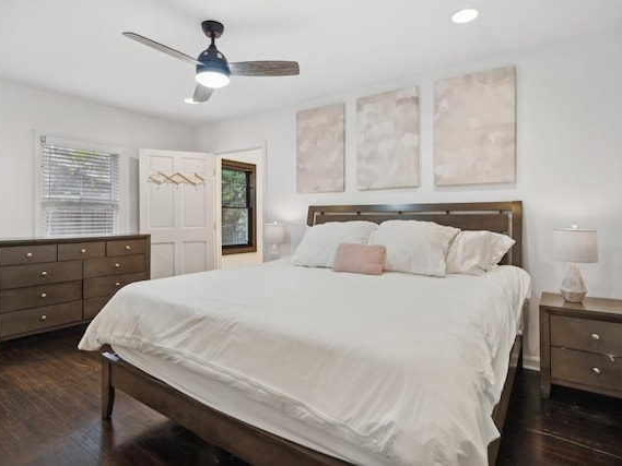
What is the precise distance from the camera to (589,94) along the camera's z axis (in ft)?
8.62

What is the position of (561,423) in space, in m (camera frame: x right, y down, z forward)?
(1.46, 1.12, 2.07)

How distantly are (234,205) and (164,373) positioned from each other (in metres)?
4.66

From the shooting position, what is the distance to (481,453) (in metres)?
0.97

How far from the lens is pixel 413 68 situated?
3.20 meters

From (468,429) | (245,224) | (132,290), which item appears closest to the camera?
(468,429)

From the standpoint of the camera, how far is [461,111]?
3092 mm

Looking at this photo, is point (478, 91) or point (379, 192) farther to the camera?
point (379, 192)

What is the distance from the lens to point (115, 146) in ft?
14.4

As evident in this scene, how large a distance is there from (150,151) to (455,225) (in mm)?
3758

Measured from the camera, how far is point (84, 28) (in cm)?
253

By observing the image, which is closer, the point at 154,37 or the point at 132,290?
the point at 132,290

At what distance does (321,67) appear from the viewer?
3.20 meters

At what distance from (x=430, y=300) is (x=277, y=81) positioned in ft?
9.04

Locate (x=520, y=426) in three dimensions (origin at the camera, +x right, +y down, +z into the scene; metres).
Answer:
(1.21, 1.12, 2.04)

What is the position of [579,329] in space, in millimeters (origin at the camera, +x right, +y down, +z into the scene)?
(1716, 614, 2258)

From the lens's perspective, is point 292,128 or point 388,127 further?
point 292,128

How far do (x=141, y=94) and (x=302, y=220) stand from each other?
2.29 m

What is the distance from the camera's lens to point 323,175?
3.94 metres

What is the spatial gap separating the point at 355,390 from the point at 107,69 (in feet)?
11.7

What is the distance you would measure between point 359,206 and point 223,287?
6.54 feet

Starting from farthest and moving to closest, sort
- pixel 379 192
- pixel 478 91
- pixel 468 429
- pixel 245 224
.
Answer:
pixel 245 224
pixel 379 192
pixel 478 91
pixel 468 429

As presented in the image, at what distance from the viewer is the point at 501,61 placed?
2952 millimetres
